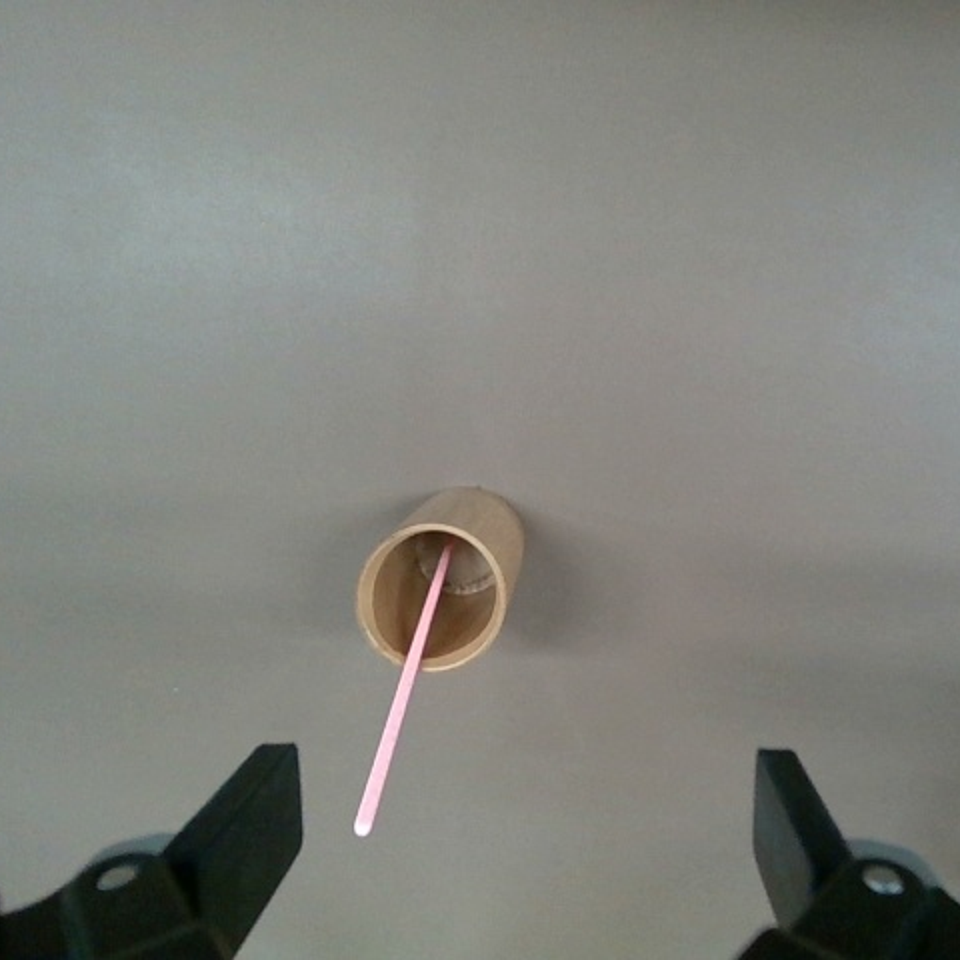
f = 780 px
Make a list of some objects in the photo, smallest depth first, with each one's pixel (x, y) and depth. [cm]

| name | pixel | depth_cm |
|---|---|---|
| pink stick | [365, 819] | 34.7 |
| wooden cup | [485, 567] | 52.8 |

